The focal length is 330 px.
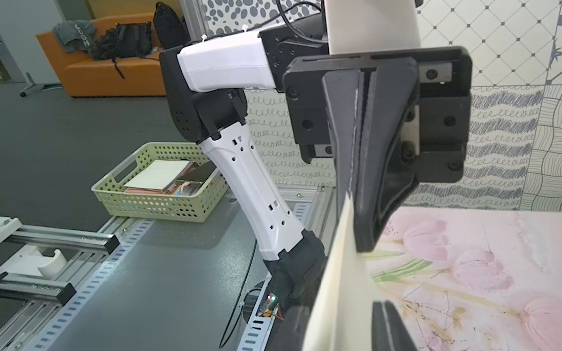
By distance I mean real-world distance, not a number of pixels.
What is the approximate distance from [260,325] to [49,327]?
0.399m

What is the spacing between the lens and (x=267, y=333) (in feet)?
1.973

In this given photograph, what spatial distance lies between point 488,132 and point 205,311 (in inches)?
25.41

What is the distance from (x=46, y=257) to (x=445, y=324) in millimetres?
848

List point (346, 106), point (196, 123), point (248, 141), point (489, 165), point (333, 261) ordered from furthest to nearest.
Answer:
point (489, 165) → point (248, 141) → point (196, 123) → point (346, 106) → point (333, 261)

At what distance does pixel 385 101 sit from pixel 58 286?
0.811 metres

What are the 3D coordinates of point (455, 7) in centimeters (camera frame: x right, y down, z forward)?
(31.5, -28.2, 53.1)

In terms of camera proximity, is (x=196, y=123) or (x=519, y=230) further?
(x=519, y=230)

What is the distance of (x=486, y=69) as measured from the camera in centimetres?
57.0

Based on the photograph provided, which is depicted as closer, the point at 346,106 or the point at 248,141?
the point at 346,106

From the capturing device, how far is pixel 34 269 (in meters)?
0.848

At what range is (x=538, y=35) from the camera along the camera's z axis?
508 mm

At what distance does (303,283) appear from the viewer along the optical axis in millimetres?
543

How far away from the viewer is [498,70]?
1.847 ft

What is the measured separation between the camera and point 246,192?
1.686ft

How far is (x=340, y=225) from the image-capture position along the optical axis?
0.362ft

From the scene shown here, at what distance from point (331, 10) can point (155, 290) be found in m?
0.675

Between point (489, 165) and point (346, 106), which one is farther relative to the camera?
point (489, 165)

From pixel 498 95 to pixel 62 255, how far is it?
997 mm

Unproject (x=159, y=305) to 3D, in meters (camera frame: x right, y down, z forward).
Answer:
(-0.217, 0.220, 0.706)

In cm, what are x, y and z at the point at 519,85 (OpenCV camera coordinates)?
(46.2, -16.1, 56.5)

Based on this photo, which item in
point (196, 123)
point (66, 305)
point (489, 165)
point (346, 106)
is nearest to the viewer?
point (346, 106)

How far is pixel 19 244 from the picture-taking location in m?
0.954
